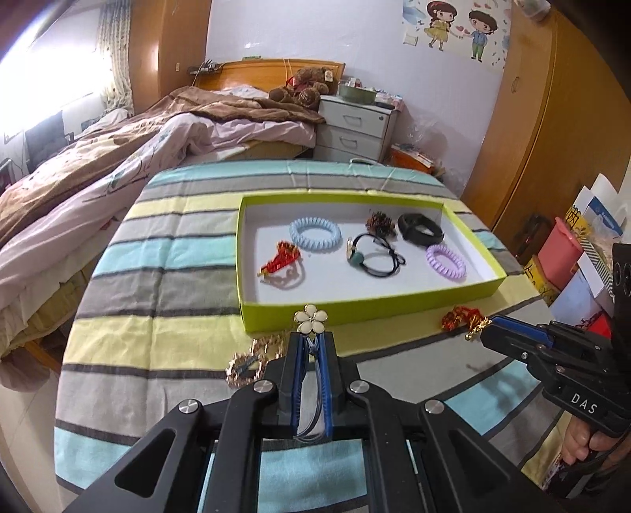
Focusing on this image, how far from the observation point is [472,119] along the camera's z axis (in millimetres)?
1096

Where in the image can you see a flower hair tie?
(310,320)

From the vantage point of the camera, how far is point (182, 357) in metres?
0.149

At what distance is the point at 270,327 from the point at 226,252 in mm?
100

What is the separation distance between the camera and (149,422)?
0.362 ft

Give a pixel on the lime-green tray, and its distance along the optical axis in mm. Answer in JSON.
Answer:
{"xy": [371, 310], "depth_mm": 181}

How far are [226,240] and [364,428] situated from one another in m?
0.223

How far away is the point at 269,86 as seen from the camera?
1440mm

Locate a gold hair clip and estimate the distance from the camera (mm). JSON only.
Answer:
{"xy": [251, 363], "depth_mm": 154}

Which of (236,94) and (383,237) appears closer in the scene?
(383,237)

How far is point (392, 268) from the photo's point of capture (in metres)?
0.240

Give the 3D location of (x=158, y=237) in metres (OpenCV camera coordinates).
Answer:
(-0.172, -0.043, 0.229)

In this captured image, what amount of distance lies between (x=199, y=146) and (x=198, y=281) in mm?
732

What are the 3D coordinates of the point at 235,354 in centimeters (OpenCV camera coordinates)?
(-5.5, 5.5, 15.9)

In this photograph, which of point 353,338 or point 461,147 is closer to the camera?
point 353,338

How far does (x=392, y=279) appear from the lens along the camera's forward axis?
0.752ft

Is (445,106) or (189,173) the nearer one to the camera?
(189,173)

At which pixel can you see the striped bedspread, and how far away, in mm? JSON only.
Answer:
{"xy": [166, 276], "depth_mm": 194}

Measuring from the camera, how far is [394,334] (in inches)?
7.43

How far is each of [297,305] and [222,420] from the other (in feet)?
0.317

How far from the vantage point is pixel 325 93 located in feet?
3.692
